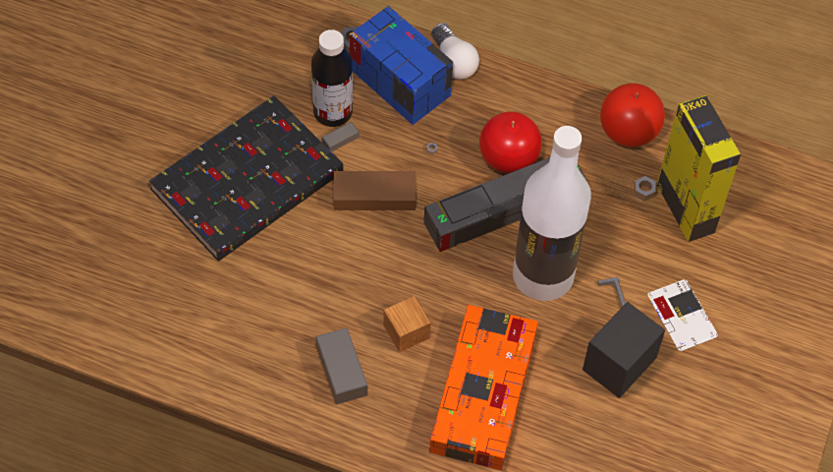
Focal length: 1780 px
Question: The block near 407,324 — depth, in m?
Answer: 2.10 meters

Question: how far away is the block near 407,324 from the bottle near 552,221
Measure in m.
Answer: 0.22 meters

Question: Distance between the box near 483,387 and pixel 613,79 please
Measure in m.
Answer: 1.43 meters

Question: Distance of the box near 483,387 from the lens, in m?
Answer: 2.07 meters

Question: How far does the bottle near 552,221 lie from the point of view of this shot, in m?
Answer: 2.01 meters

